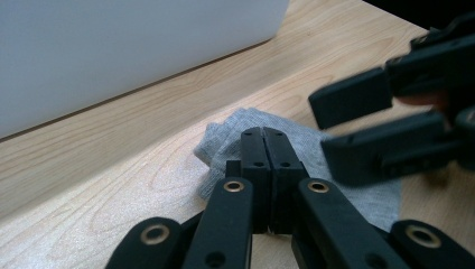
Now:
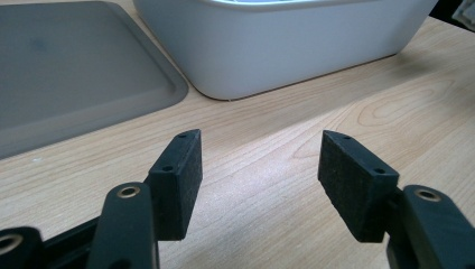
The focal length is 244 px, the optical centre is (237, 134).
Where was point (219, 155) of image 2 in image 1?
out of view
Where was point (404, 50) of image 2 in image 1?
[283, 33]
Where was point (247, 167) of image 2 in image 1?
out of view
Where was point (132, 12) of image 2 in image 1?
out of view
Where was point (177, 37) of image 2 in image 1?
out of view
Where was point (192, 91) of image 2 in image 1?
out of view
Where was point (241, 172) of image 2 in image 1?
out of view
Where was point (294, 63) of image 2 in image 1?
[18, 91]
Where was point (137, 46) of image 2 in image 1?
out of view
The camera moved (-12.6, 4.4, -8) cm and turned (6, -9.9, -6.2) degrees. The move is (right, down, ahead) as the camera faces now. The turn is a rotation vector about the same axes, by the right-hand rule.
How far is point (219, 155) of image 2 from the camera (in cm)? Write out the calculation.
Same point in image 1: out of view, so can't triangulate
Depth ≈ 16.2 cm
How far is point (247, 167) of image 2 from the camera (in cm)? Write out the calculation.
Same point in image 1: out of view, so can't triangulate
Depth ≈ 15.7 cm
